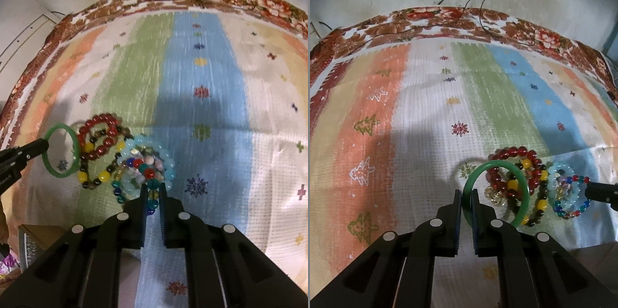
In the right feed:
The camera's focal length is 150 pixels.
Is point (408,199) nearer to the point the photo was taken from than the cloth seen at (419,153)?
yes
How far away does point (359,203) sit from the point where this was shot? A rough figure will do. Tell me briefly.
Roughly 13 cm from the viewpoint.
I need to know which of point (429,71) and point (483,207) is farther from the camera. Tell me briefly.
The more distant is point (429,71).
camera to point (430,188) distance pls
A rough figure will do. Tell me briefly.
16 cm, roughly.
What's the depth to point (561,176)? A rough figure will do. Tell me briefly.
It's 18 cm away.
What's the distance from my viewpoint to point (570,177)? A rough figure will do. Tell me briefly.
Its depth is about 17 cm.
How distant is point (359,203) from the cloth seen at (419,153)? A rough figure will do. Tell me briefly.
They're about 10 cm apart.
